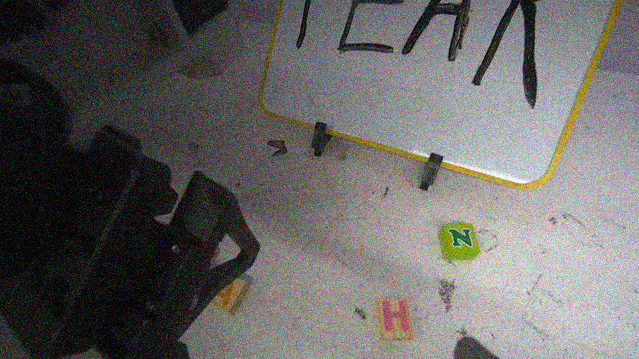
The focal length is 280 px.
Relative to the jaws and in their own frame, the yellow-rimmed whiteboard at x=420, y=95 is 113 millimeters right, 43 millimeters up and 266 millimeters forward.
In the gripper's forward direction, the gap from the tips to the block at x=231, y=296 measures 135 millimeters.
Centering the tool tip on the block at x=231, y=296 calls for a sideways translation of 83 millimeters left.
